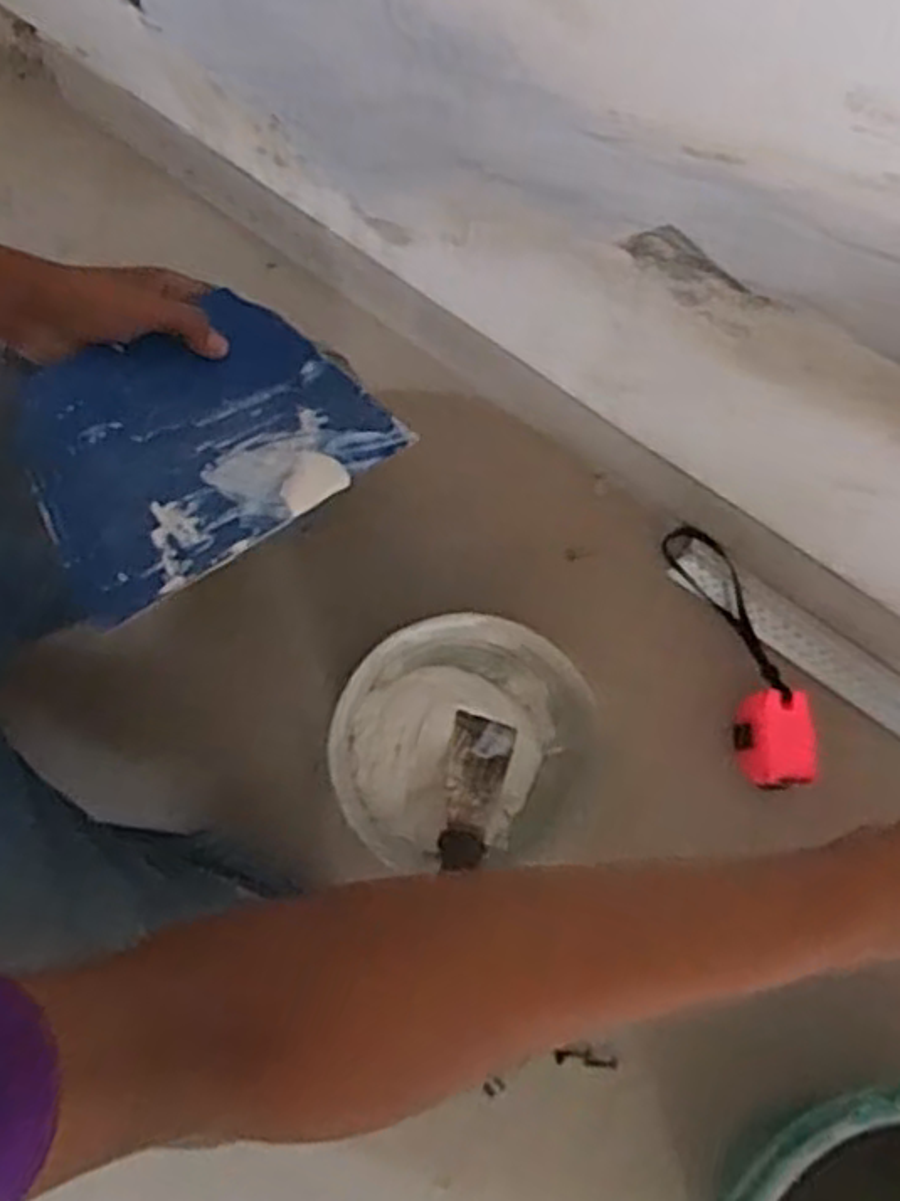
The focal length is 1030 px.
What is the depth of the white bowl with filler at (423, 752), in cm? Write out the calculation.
Opposite edges: (326, 742), (594, 742)
Real span ≈ 19.9 cm
Apparent span = 594 - 326 = 268 px
Distance = focal length × real span / apparent span = 1030 × 19.9 / 268 = 76.5 cm
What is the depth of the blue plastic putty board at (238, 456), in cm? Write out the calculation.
Opposite edges: (73, 612), (404, 425)
Real span ≈ 22.0 cm
Apparent span = √((404 - 73)² + (612 - 425)²) = 380 px
Distance = focal length × real span / apparent span = 1030 × 22.0 / 380 = 59.6 cm
